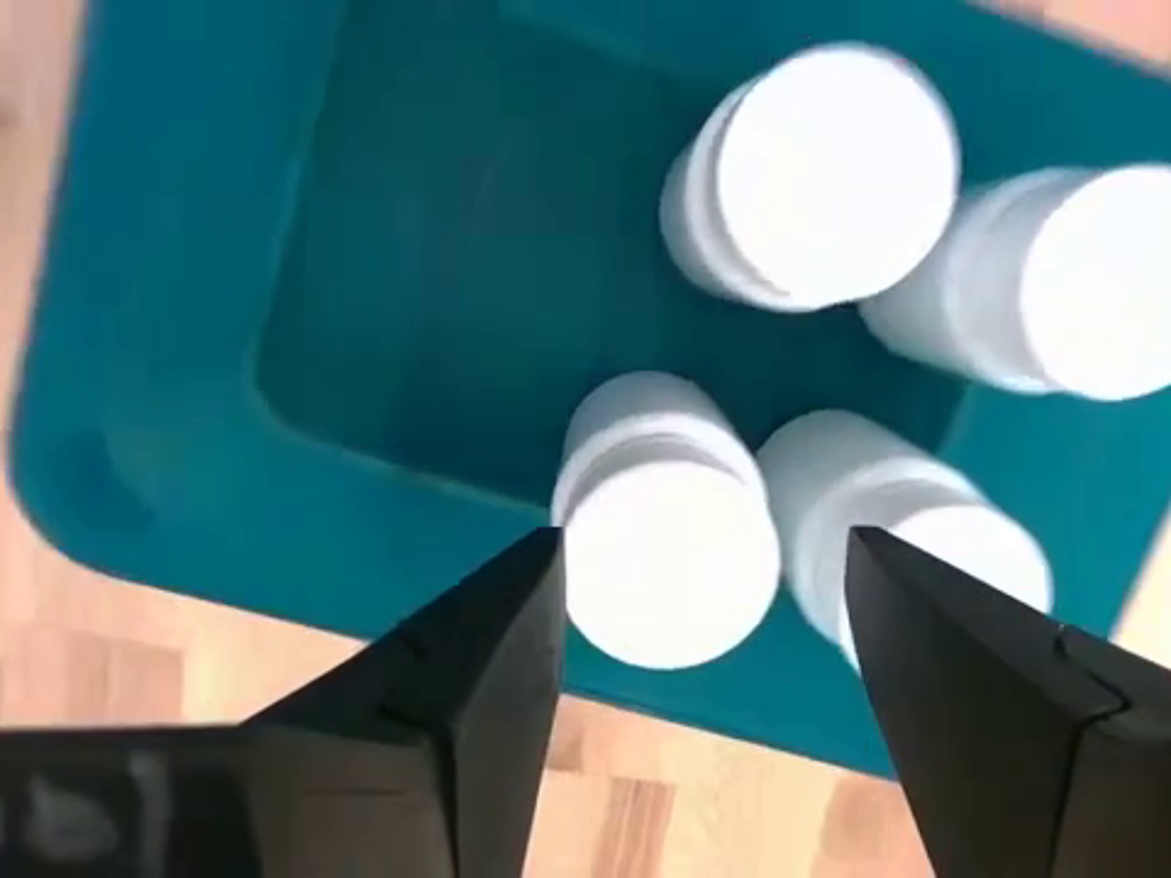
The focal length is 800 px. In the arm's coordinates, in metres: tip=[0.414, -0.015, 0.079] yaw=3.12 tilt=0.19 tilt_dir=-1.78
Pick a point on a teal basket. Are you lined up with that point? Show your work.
Teal basket: at (357, 276)
Going straight down, the gripper lands at: (715, 547)
Error right in the picture ≈ -0.074 m
Error up in the picture ≈ 0.041 m
Picture right, in the arm's axes = (cos(yaw), sin(yaw)) = (cos(3.12), sin(3.12)) = (-1.000, 0.022)
Picture up, in the arm's axes = (-sin(yaw), cos(yaw)) = (-0.022, -1.000)
Move = error right · picture right + error up · picture up = -0.074 · (-1.000, 0.022) + 0.041 · (-0.022, -1.000) = (0.073, -0.043) m
New position = tip + move = (0.414, -0.015) + (0.073, -0.043) = (0.487, -0.058) m
Distance to move = √(0.073² + (-0.043)²) = 0.085 m
Lined up (within 0.02 m)? 0.085 ≥ 0.02, so no
